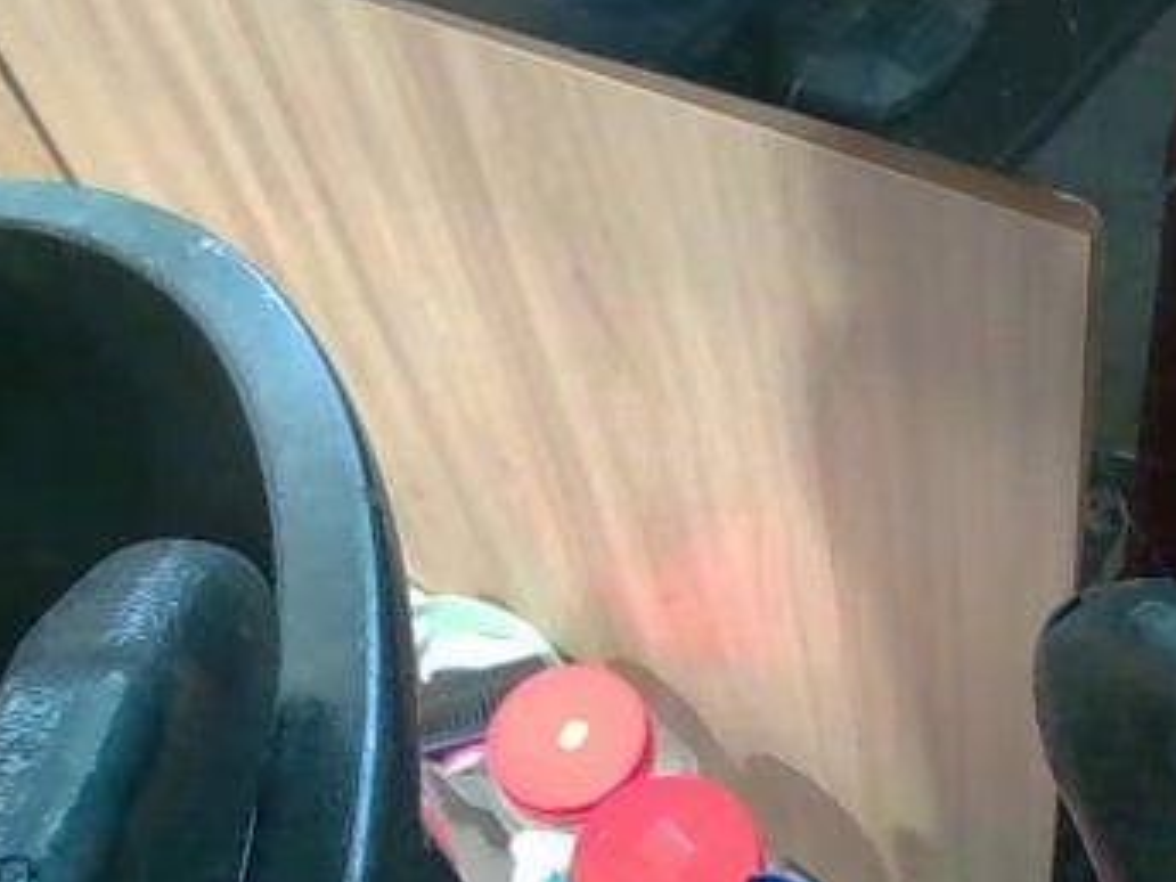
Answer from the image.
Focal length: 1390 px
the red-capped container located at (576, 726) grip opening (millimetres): 107
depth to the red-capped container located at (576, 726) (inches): 34.7
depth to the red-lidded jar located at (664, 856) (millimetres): 817
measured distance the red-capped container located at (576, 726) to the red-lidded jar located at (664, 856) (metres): 0.105
